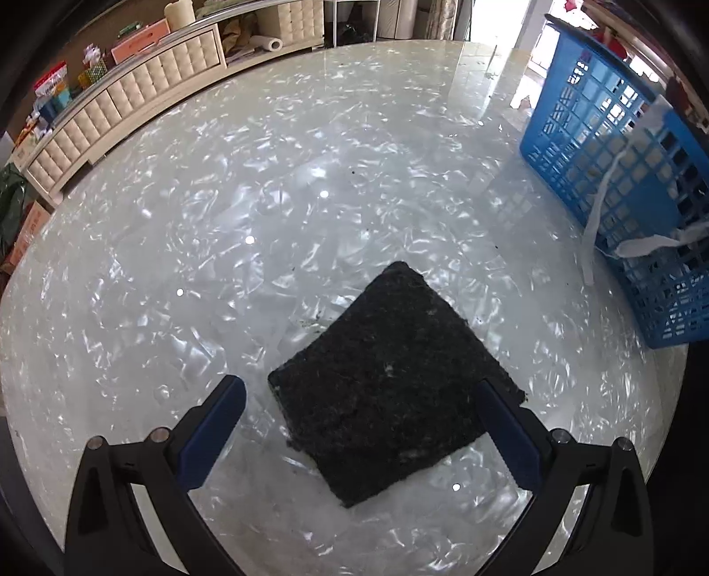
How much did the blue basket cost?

I can't tell the basket's price from a photo.

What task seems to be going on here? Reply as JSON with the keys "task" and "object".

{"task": "handling or folding a cloth", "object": "dark square cloth"}

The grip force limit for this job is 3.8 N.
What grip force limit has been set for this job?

The grip force limit is 3.8 N.

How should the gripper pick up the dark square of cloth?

Pinch an edge or corner, then lift gently.

The dark felt square at pixel (390, 381) or the table at pixel (222, 200): which one is farther away from the camera?

The table.

